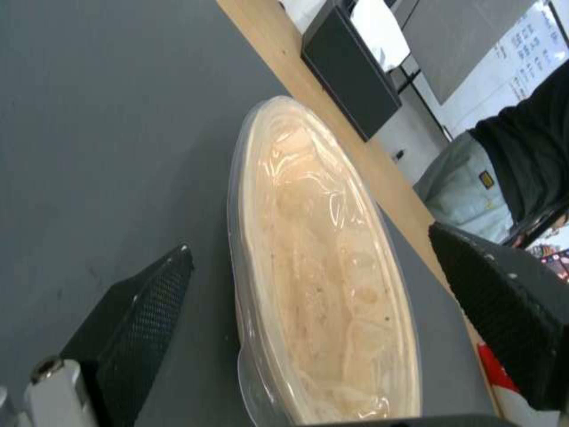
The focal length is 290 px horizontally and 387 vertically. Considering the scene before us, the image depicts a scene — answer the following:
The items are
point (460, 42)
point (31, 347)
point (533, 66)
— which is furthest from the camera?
point (533, 66)

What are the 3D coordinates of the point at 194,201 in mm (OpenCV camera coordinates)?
(-61, -8, 195)

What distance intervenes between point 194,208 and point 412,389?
0.534 ft

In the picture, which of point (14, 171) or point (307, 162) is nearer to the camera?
point (14, 171)

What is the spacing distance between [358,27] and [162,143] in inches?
19.16

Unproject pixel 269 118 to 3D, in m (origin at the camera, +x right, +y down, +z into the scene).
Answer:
(-0.010, -0.049, 0.192)

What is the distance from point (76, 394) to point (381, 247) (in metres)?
0.22

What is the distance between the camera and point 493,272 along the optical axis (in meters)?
0.09

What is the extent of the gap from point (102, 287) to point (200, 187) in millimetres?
87

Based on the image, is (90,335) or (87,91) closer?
(90,335)

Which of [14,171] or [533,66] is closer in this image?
[14,171]

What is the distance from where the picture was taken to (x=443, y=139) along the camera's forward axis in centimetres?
274.4

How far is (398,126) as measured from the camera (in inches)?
107.15

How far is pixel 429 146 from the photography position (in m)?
2.79

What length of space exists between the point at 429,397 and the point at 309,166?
0.25m

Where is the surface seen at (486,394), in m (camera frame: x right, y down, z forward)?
(0.336, 0.222, 0.475)

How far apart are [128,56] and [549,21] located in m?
2.99

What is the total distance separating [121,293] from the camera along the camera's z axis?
0.09 meters

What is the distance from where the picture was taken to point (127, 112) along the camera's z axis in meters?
0.19

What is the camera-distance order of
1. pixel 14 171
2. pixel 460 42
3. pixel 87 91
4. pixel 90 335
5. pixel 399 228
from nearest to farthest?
pixel 90 335, pixel 14 171, pixel 87 91, pixel 399 228, pixel 460 42

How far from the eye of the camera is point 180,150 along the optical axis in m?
0.21

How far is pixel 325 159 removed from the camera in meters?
0.24

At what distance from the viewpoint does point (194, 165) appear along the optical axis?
21.0cm
